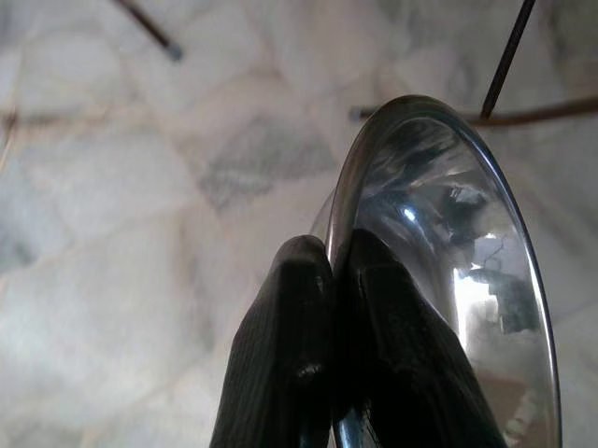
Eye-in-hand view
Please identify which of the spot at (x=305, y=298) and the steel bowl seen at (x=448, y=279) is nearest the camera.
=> The nearer one is the spot at (x=305, y=298).
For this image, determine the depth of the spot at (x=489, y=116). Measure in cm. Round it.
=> Roughly 66 centimetres from the viewpoint.
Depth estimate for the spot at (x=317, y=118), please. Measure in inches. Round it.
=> I'd estimate 31 inches.
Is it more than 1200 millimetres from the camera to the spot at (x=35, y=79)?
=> No
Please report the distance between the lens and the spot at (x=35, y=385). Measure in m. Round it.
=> The depth is 0.62 metres.
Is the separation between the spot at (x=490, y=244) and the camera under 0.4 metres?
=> Yes
